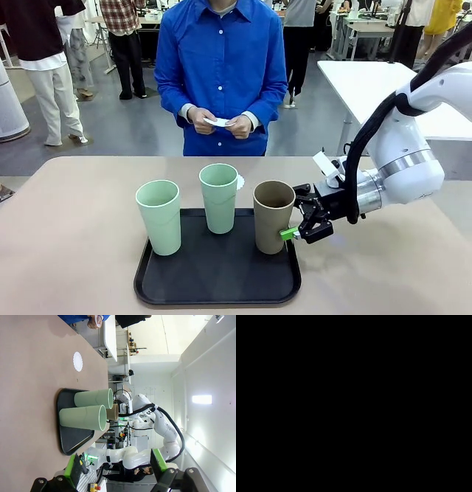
Compute the depth difference, the spot at (178, 403) minus the tray near (71, 440). Reply in plain English.
Answer: Just about 13.3 ft.
What's the range from the camera to the spot at (126, 432)? Reply in plain English.
Answer: I'd say 9.4 ft.
Depth of the spot at (12, 389) from the viewer? Reply in plain English.
Answer: Looks like 0.8 ft.
Work out how much farther the spot at (186, 382) lies from the camera than the spot at (111, 326) does. Reply in plain English.
Answer: 8.0 ft farther.
Could you estimate how far the spot at (209, 366) is from the camera? Reply in plain English.
Answer: About 7.9 ft.
